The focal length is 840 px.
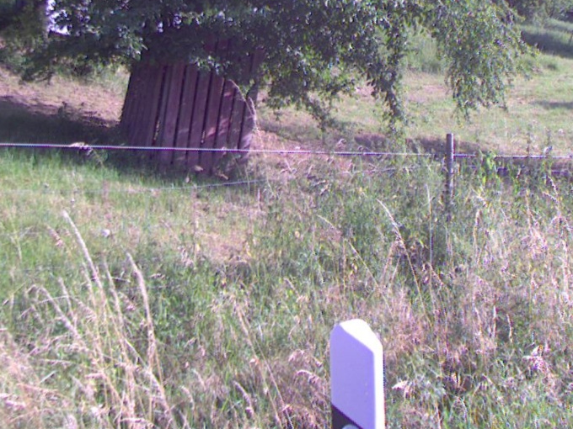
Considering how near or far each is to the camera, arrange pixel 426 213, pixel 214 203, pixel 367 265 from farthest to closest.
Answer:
pixel 214 203
pixel 426 213
pixel 367 265

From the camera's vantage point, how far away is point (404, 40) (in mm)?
12014

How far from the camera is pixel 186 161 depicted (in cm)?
1074

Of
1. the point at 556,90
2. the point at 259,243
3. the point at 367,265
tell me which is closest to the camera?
the point at 259,243

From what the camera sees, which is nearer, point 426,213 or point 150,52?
point 426,213

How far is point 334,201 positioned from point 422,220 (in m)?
0.80

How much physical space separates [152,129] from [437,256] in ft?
16.7

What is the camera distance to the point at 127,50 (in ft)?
27.6

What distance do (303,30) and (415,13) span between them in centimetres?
192

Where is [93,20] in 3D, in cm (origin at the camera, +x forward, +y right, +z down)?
(865, -203, -196)

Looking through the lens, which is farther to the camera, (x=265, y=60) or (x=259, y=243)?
(x=265, y=60)

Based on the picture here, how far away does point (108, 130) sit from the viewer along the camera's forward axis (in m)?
11.6

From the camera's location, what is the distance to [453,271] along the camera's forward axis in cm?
642

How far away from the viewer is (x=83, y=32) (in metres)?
9.07

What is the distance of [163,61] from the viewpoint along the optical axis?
10.3 m

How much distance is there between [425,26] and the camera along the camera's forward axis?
10.9 meters

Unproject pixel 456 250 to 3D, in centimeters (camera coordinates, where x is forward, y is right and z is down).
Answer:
(625, 126, 25)

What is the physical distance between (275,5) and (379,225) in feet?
16.3

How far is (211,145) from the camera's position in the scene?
10.8 meters

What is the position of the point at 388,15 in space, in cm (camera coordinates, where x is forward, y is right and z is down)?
(1035, 128, -241)

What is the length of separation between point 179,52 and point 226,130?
1.53m

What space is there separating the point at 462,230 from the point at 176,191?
11.1ft
